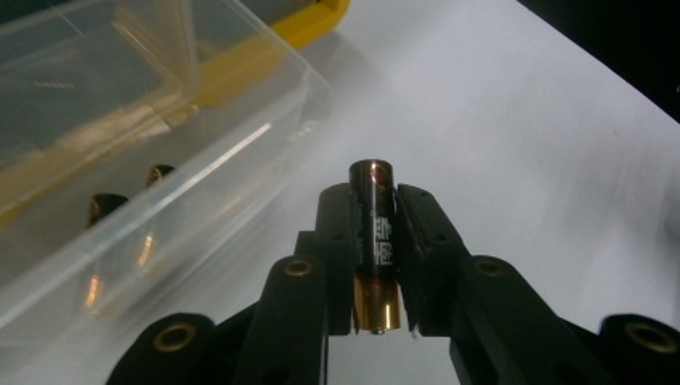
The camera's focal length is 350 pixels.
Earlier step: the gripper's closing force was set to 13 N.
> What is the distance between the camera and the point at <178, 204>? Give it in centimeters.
Approx. 9.0 cm.
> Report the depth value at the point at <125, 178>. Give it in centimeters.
Approx. 18.7 cm.
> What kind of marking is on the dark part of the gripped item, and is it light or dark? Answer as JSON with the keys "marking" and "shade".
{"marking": "printed characters", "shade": "light"}
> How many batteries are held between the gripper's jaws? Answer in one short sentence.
The gripper is holding one battery.
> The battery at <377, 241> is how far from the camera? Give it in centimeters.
Approx. 8.4 cm.
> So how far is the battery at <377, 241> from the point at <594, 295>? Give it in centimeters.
Approx. 23.6 cm.
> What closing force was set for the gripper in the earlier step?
13 N
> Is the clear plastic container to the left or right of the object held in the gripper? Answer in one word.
Left
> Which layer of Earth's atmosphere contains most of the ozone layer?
The stratosphere
